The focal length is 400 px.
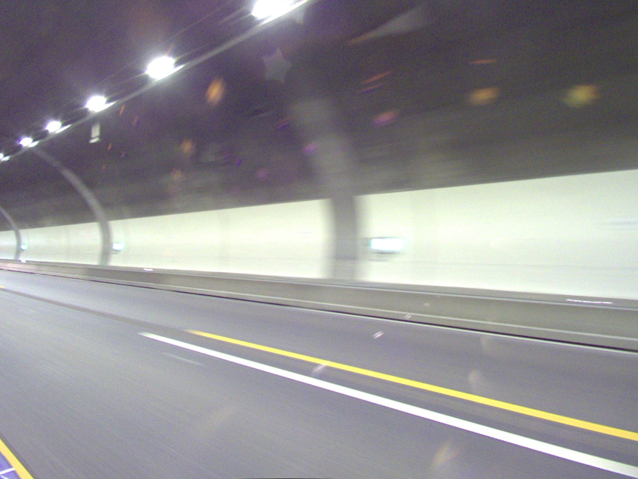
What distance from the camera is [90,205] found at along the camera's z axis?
2599cm

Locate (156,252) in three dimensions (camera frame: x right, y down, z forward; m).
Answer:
(-9.56, 0.73, 22.68)

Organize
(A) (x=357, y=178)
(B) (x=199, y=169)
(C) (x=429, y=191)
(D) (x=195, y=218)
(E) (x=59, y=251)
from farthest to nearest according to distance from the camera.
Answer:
1. (E) (x=59, y=251)
2. (D) (x=195, y=218)
3. (B) (x=199, y=169)
4. (A) (x=357, y=178)
5. (C) (x=429, y=191)

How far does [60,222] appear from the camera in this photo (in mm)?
30468

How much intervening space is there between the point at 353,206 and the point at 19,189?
2990 cm

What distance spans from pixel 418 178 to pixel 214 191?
9.78 metres

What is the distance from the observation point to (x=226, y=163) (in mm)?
16341

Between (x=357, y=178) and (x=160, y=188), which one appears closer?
(x=357, y=178)

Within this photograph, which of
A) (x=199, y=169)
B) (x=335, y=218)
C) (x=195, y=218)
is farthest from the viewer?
(x=195, y=218)

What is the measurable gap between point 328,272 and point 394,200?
11.9 feet

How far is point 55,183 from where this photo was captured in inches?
1031

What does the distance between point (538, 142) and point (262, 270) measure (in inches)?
434

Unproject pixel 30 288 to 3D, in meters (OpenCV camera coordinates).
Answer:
(-11.09, 1.83, 14.54)

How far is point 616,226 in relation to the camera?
33.2 ft

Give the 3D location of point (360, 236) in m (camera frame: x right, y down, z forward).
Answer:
(1.45, -0.12, 14.40)

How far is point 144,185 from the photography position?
21040 mm

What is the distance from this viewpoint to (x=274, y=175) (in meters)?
15.7

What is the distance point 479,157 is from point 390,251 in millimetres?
4000

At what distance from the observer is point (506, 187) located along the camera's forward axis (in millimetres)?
11344

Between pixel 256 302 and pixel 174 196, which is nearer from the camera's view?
pixel 256 302

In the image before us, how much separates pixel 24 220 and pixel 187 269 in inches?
999

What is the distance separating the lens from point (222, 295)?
10507mm
